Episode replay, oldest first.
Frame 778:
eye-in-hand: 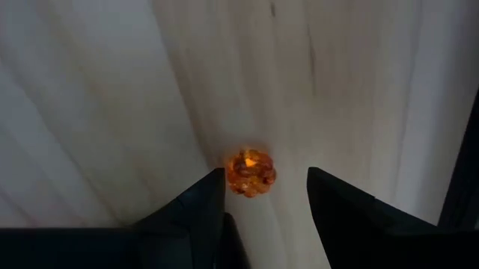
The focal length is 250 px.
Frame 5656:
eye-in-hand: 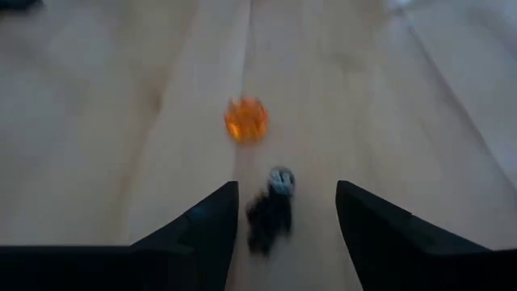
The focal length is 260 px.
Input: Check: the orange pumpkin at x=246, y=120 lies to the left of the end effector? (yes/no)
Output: Yes.
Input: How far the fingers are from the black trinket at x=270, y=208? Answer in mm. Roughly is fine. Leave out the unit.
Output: 11
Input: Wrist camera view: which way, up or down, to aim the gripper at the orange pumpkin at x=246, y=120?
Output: up
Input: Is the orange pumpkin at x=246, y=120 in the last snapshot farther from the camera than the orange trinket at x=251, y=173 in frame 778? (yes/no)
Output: Yes.
